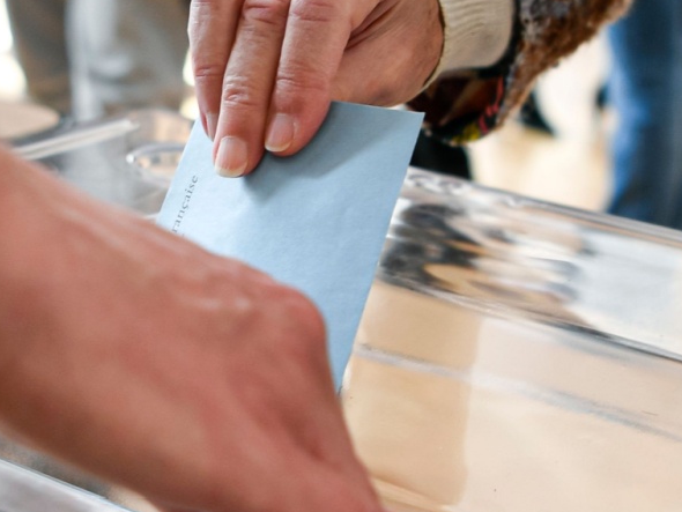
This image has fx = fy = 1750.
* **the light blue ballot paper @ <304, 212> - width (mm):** 90
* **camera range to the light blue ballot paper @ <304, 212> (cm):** 65.0
